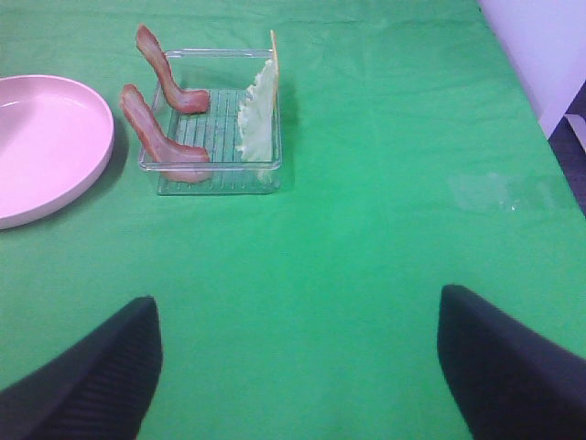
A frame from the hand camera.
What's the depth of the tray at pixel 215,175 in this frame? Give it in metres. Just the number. 0.451
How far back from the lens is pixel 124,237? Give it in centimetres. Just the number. 42.3
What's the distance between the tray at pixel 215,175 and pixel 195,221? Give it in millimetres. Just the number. 50
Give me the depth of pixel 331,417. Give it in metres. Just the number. 0.332
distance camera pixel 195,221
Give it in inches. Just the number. 17.2
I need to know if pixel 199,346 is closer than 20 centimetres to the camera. No
